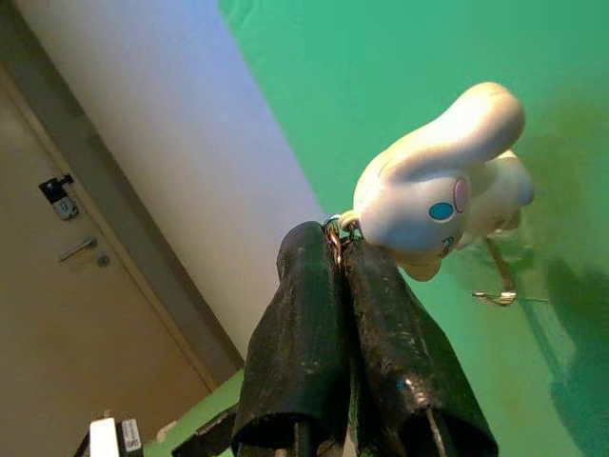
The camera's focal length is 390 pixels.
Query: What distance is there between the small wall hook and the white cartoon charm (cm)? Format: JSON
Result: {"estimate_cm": 6.4}
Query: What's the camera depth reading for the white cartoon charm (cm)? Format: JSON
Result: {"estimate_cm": 8.6}
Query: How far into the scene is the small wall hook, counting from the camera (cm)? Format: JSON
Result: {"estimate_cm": 12.7}
